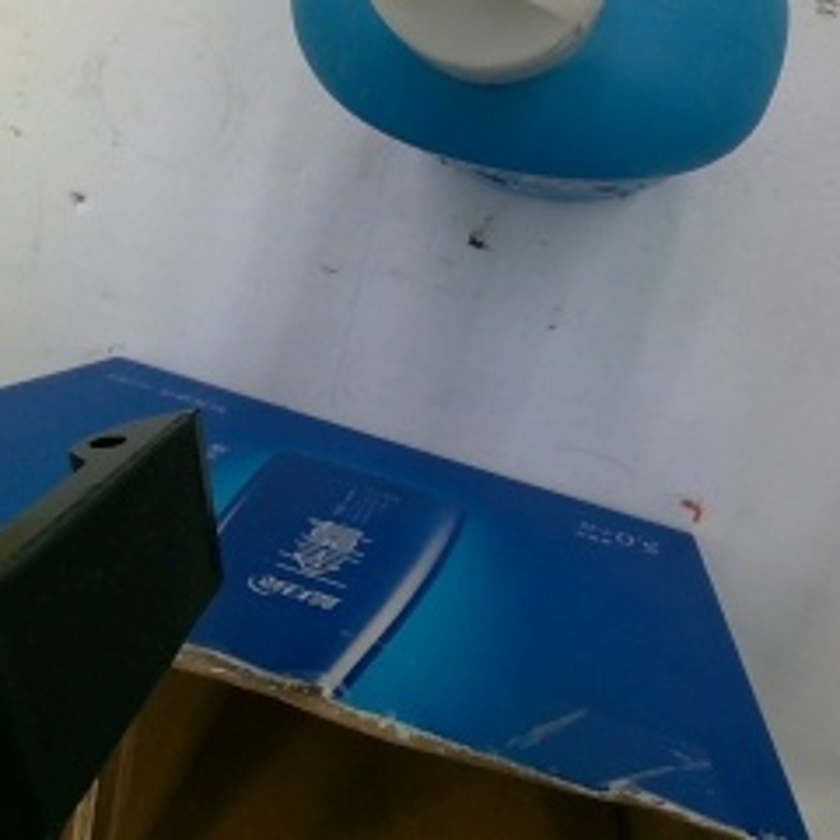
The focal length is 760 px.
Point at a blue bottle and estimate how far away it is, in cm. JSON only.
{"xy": [635, 99], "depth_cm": 11.5}
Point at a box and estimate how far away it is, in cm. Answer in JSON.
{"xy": [460, 673], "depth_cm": 17.0}
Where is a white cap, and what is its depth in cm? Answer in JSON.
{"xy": [488, 43], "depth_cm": 9.5}
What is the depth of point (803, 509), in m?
0.301
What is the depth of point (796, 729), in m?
0.326
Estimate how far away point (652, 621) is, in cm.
22.3
